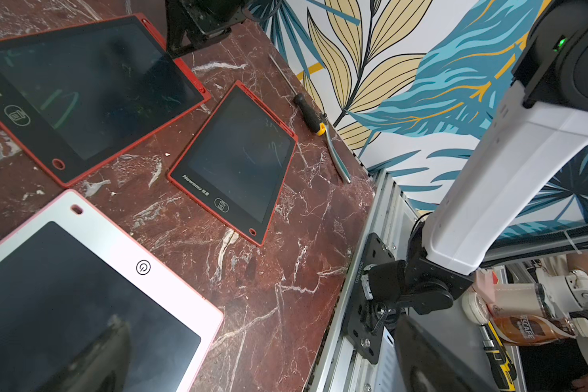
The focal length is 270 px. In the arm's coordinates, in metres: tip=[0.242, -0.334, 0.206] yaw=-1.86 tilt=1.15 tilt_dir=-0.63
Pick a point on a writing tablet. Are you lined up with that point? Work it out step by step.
Writing tablet: at (85, 87)
Going straight down, the gripper lands at: (127, 346)
Error right in the image ≈ -0.101 m
Error up in the image ≈ 0.220 m
Image right, in the arm's axes = (cos(yaw), sin(yaw)) = (cos(-1.86), sin(-1.86)) = (-0.285, -0.958)
Image up, in the arm's axes = (-sin(yaw), cos(yaw)) = (0.958, -0.285)
Move = error right × image right + error up × image up = -0.101 × (-0.285, -0.958) + 0.220 × (0.958, -0.285) = (0.240, 0.034) m
New position = tip + move = (0.242, -0.334) + (0.240, 0.034) = (0.482, -0.300) m
Distance to move = √(0.240² + 0.034²) = 0.242 m
Lined up (within 0.02 m)? 0.242 ≥ 0.02, so no
